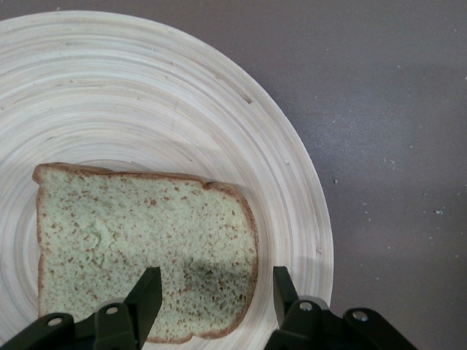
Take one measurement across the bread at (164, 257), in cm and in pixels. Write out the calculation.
Real span ~ 13.9 cm
Edge pixels: (39, 246), (256, 266)
Span in pixels = sqrt((256 - 39)**2 + (266 - 246)**2) = 218 px
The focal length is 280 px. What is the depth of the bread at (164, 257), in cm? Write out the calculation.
Distance from the camera = focal length * real span / span in pixels = 280 * 13.9 / 218 = 17.9 cm
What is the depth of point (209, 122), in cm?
17.9
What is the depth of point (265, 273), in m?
0.189
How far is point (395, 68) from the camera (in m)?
0.207
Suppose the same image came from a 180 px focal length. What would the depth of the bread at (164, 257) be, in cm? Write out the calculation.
Distance from the camera = focal length * real span / span in pixels = 180 * 13.9 / 218 = 11.5 cm
